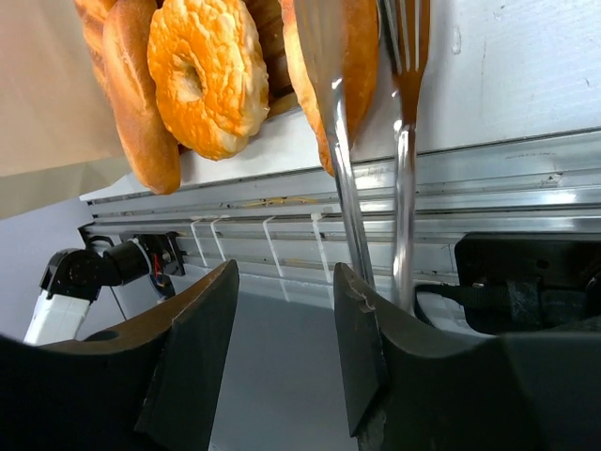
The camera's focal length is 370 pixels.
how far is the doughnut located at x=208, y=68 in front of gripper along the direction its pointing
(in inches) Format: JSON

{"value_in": 7.3}

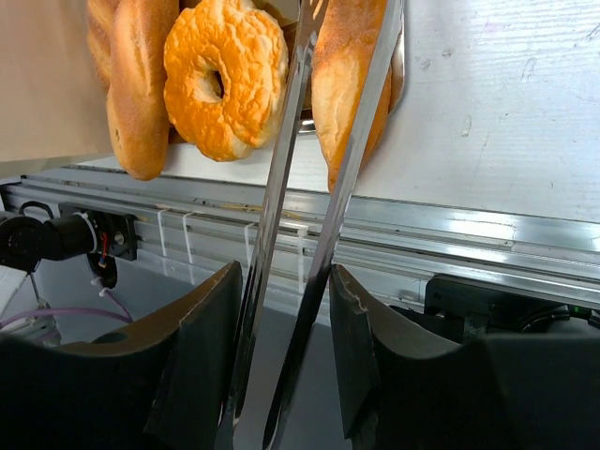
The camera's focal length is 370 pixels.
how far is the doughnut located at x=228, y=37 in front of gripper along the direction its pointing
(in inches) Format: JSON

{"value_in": 9.0}

